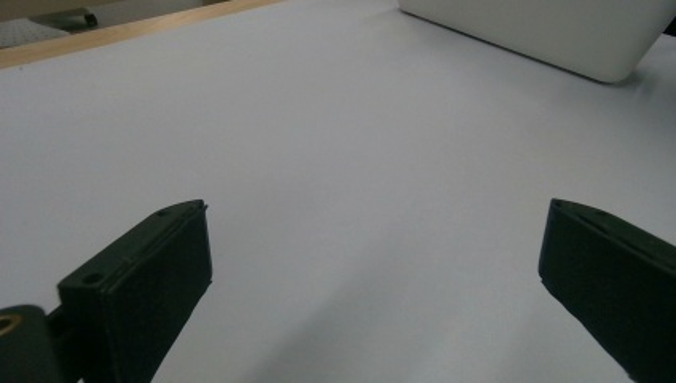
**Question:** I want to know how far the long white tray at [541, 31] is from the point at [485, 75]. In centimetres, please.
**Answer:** 7.7

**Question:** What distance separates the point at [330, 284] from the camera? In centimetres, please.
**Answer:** 16.5

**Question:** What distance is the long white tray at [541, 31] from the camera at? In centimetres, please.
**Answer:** 34.0

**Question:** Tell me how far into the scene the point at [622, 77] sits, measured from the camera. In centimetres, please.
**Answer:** 32.4

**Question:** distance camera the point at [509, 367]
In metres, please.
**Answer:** 0.144

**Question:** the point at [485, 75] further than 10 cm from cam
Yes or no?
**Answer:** Yes

